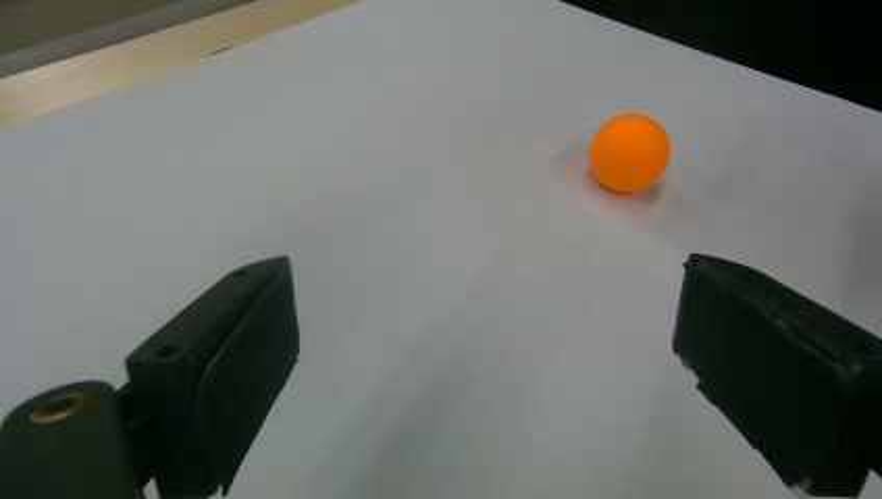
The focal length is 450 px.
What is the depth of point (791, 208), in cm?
24.6
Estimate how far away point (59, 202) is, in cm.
21.4
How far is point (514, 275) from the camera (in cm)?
20.4
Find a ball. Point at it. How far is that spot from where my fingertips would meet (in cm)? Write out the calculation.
Where the fingertips would meet: pixel (479, 279), depth ~ 11.4 cm
Ball: pixel (629, 152), depth ~ 22.2 cm
Forward = object depth - fingertip depth = 22.2 - 11.4 = 10.8 cm
Right of the fingertips ~ 8.3 cm
Down from the fingertips ~ -5.5 cm
Distance = sqrt(forward**2 + right**2 + down**2) = sqrt(10.8**2 + 8.3**2 + (-5.5)**2) = 14.7 cm
